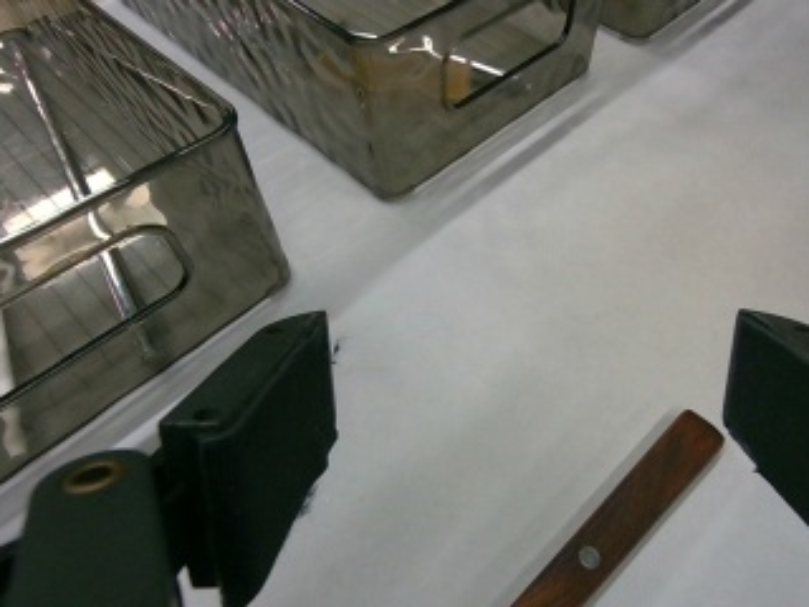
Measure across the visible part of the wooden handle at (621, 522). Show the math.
Real span ≈ 1.4 cm
Edge pixels: (603, 505), (640, 539)
Span in pixels = sqrt((640 - 603)^2 + (539 - 505)^2) = 50 px
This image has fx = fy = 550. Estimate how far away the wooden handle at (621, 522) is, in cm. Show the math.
Depth = focal length * real span / span in pixels = 550 * 1.4 / 50 = 15.4 cm
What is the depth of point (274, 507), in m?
0.074
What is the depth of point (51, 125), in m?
0.263
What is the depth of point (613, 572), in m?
0.162
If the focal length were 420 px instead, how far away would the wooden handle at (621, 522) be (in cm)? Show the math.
Depth = focal length * real span / span in pixels = 420 * 1.4 / 50 = 11.8 cm
